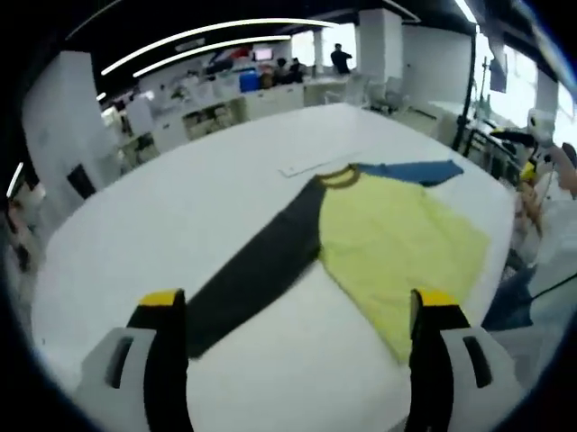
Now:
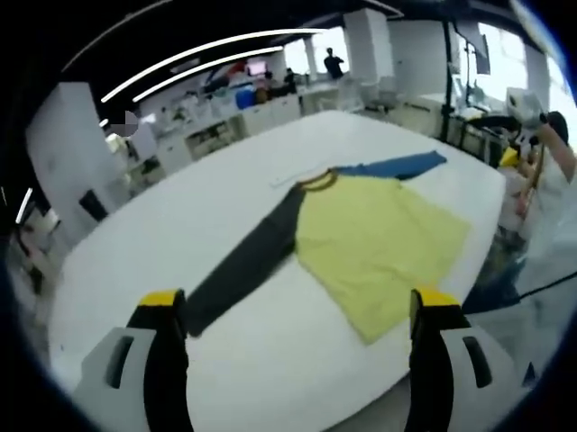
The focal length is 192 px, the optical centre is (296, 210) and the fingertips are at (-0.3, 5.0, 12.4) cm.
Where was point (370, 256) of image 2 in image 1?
[398, 267]
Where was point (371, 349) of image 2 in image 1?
[404, 369]
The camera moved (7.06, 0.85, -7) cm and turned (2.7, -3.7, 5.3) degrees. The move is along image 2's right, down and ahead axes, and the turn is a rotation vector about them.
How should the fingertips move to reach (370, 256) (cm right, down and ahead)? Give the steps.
Same point in image 1: (398, 267)
Lens distortion: too large to triangulate
Estimated depth ≈ 34.0 cm
Right of the camera ≈ 14.1 cm
Down from the camera ≈ 8.9 cm
From the fingertips = (right, down, depth) - fingertips = (14.1, 8.9, 34.0) - (-0.3, 5.0, 12.4) = (14.4, 3.9, 21.6) cm
Between the fingers? no
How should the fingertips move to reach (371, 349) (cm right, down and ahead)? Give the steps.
Same point in image 1: (404, 369)
Lens distortion: too large to triangulate
Estimated depth ≈ 21.4 cm
Right of the camera ≈ 11.3 cm
Down from the camera ≈ 20.9 cm
From the fingertips = (right, down, depth) - fingertips = (11.3, 20.9, 21.4) - (-0.3, 5.0, 12.4) = (11.6, 15.9, 9.0) cm
Between the fingers? no
